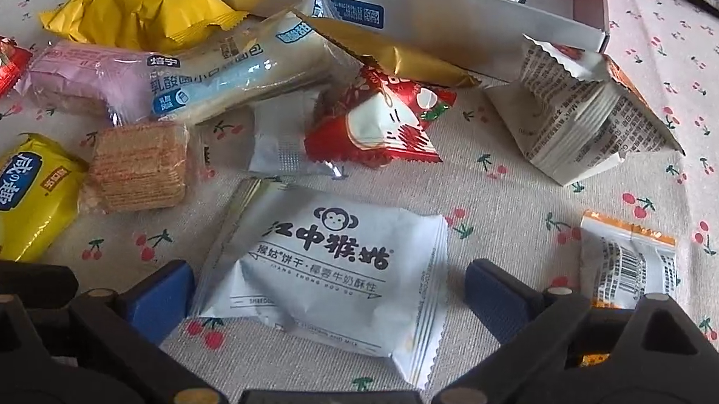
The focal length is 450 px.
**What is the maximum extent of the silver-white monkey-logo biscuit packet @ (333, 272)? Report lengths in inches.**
It's about 3.3 inches long.

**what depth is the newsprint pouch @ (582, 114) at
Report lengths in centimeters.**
The depth is 14.5 centimeters.

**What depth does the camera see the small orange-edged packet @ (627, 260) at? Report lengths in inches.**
Estimated at 5.5 inches.

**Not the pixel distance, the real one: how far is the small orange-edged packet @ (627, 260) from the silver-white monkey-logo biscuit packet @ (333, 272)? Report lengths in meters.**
Best guess: 0.110 meters.

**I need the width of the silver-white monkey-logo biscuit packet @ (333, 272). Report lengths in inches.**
Around 2.0 inches across.

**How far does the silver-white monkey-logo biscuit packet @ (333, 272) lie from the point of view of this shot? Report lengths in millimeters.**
139 millimeters.

